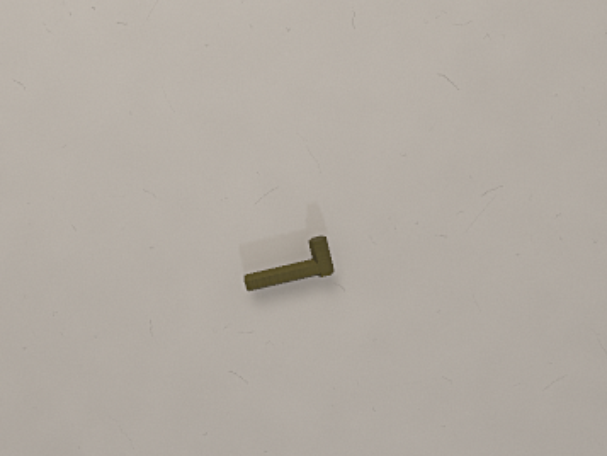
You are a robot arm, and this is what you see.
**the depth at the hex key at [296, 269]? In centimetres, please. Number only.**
40.6

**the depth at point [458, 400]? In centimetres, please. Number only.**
43.7

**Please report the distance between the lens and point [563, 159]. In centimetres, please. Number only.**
40.2

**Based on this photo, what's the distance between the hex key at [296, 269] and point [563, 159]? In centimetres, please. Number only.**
14.7

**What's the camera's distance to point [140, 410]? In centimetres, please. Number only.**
43.5

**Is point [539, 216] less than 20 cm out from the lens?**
no

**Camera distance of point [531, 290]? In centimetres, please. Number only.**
42.0

